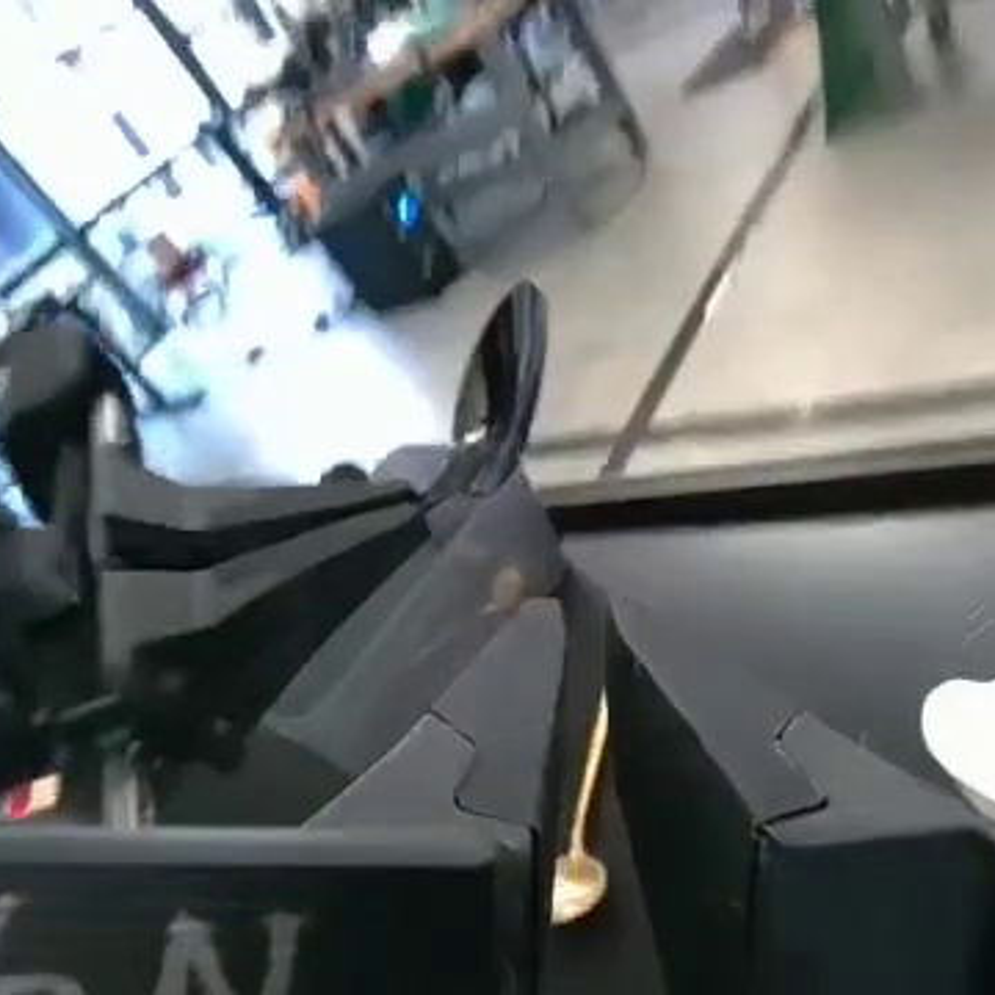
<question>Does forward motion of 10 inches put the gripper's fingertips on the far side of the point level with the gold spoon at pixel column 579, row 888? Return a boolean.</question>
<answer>true</answer>
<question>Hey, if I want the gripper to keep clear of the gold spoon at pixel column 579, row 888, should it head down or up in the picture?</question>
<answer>up</answer>
